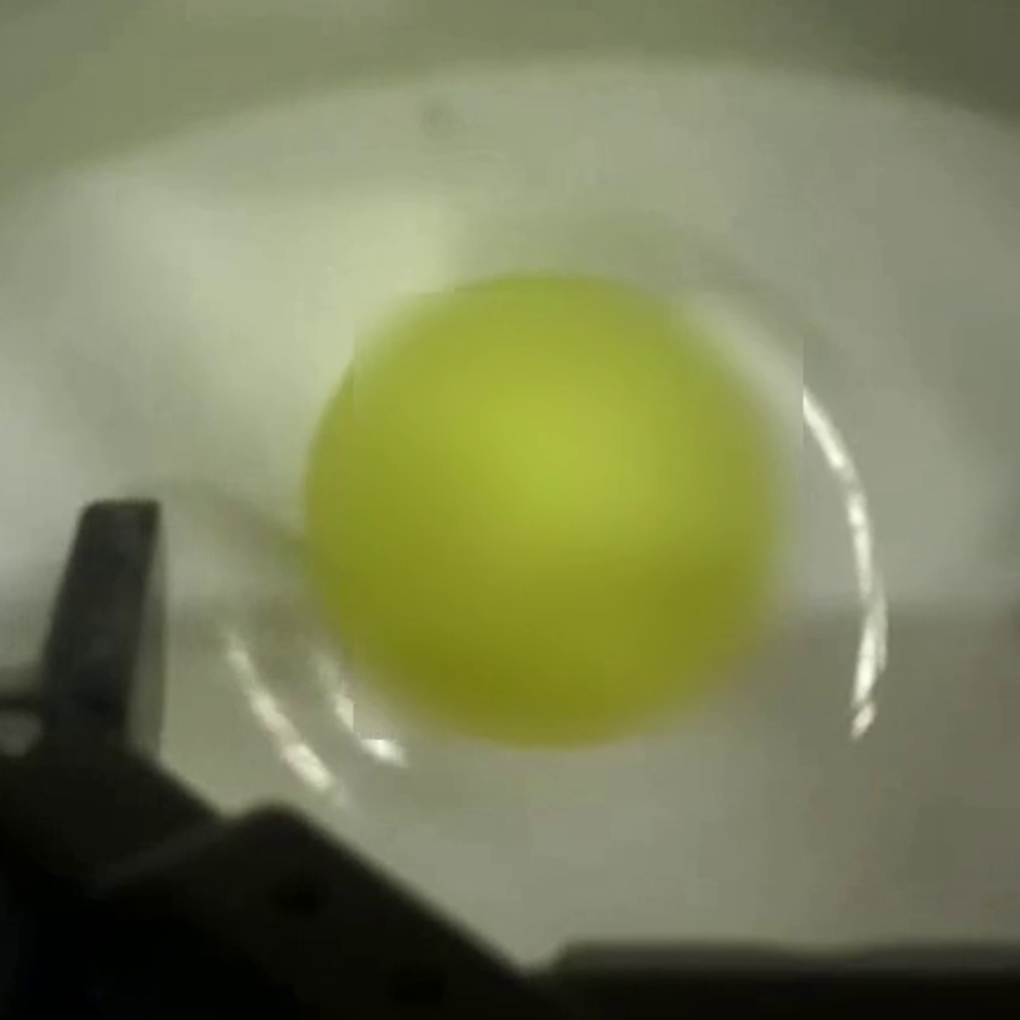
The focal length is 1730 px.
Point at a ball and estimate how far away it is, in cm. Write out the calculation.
Location: (540, 510)
Edge pixels: (305, 510), (778, 510)
Apparent size = 778 − 305 = 473 px
True size ≈ 4.2 cm
Distance from the camera = focal length × true size ÷ apparent size = 1730 × 4.2 ÷ 473 = 15.4 cm
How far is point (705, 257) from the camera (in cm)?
16.0
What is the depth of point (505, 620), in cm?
14.7
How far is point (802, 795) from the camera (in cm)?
17.2
